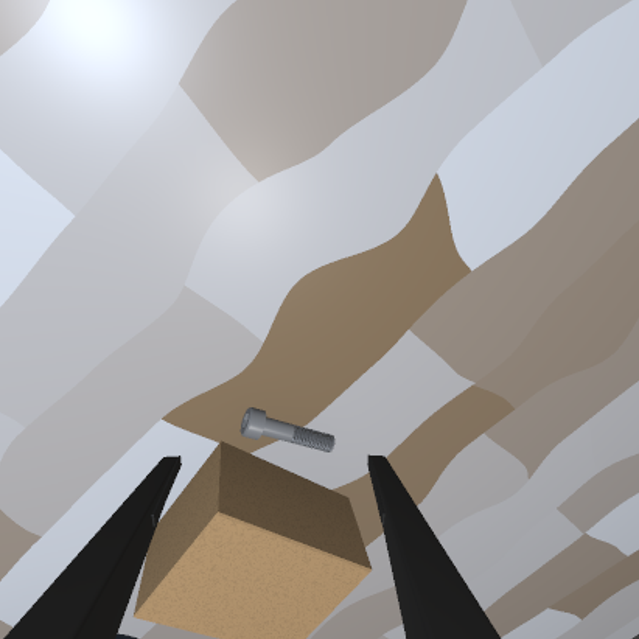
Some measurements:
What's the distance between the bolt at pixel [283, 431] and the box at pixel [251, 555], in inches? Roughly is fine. 2 inches
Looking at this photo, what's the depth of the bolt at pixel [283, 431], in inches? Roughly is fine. 7 inches
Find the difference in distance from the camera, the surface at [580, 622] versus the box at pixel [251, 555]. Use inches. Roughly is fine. 6 inches
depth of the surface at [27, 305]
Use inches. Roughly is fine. 5 inches
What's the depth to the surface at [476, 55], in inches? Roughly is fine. 5 inches
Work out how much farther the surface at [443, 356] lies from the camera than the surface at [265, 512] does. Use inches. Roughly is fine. 1 inch
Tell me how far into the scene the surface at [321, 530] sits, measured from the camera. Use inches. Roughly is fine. 7 inches
